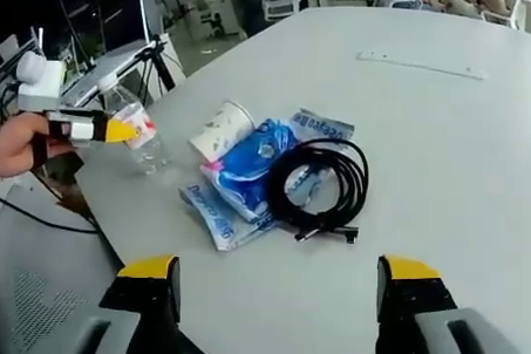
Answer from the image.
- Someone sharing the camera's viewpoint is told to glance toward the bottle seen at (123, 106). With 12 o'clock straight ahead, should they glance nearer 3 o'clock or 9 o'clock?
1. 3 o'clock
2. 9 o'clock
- 2.
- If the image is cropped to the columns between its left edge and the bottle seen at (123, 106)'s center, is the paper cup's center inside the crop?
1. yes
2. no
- 2.
